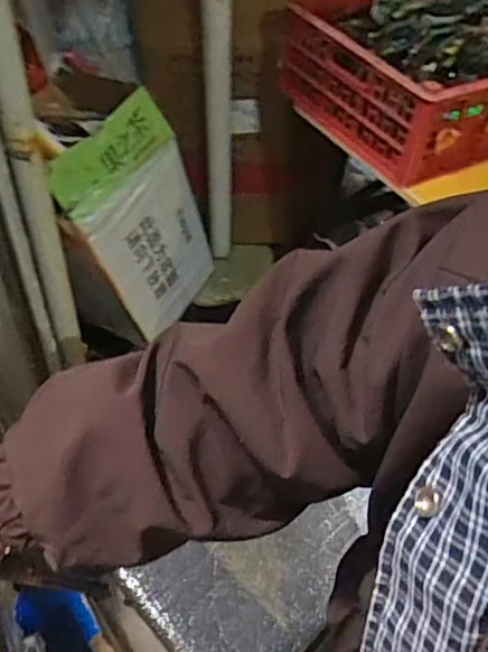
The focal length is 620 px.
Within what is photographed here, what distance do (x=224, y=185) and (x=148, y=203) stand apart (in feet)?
1.045

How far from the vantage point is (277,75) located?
1154 millimetres

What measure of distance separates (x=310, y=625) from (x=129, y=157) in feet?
3.097

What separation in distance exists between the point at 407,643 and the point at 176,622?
945 millimetres

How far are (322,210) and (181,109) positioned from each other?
0.375 meters

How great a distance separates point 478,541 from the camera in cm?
19.3

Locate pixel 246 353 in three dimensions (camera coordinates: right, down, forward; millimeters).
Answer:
(2, 17, 372)

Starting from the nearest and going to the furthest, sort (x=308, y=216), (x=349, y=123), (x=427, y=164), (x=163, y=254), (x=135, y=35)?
(x=427, y=164) → (x=349, y=123) → (x=135, y=35) → (x=163, y=254) → (x=308, y=216)

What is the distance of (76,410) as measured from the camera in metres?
0.366

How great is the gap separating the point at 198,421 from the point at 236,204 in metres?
1.183

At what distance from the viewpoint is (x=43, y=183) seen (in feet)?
3.424

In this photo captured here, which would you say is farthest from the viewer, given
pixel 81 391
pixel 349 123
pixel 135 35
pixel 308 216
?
pixel 308 216

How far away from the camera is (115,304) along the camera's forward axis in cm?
130.4

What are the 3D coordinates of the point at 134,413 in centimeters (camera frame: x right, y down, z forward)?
(-6.3, 5.1, 35.7)

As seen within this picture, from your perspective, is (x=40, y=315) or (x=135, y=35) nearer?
(x=40, y=315)

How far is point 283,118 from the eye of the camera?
3.901 ft

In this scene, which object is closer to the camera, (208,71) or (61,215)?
(61,215)

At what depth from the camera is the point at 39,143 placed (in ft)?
3.353

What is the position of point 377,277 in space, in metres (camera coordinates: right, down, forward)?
(0.070, -0.025, 0.326)

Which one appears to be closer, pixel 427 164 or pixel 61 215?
pixel 427 164

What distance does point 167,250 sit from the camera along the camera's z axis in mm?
1293

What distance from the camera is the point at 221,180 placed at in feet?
4.849

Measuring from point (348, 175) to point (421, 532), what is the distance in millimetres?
1180
